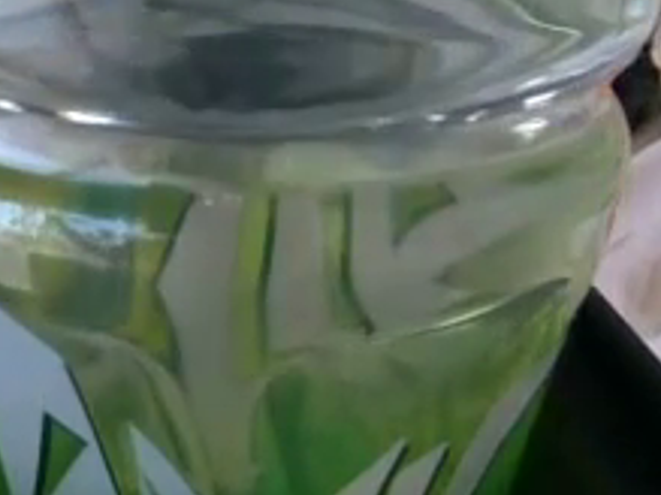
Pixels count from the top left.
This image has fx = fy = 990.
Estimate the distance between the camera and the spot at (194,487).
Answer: 79 millimetres
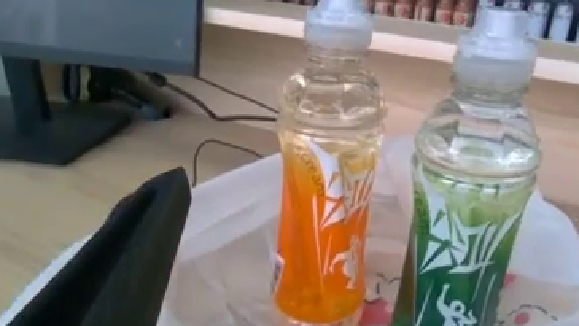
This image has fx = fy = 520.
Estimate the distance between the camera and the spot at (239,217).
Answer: 422 millimetres
